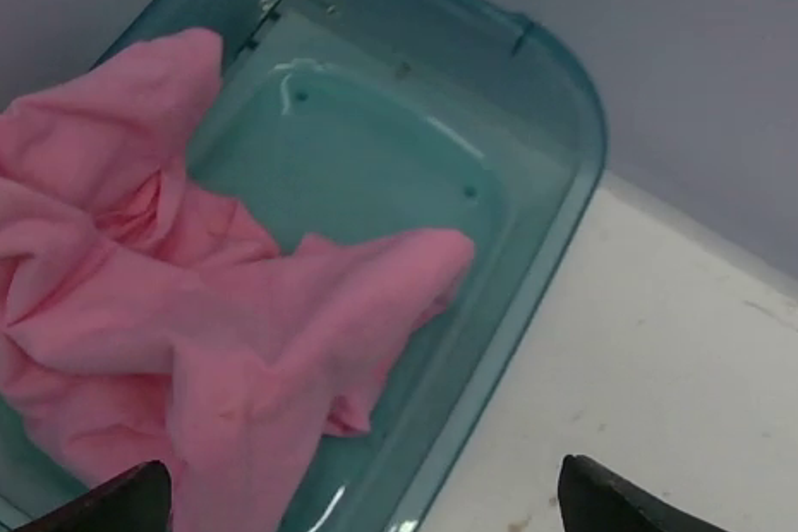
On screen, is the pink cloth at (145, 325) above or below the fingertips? The pink cloth at (145, 325) appears above the fingertips in the photo.
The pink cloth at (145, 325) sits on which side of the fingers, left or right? My answer: left.
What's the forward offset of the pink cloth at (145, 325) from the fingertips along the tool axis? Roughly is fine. Approximately 125 millimeters.
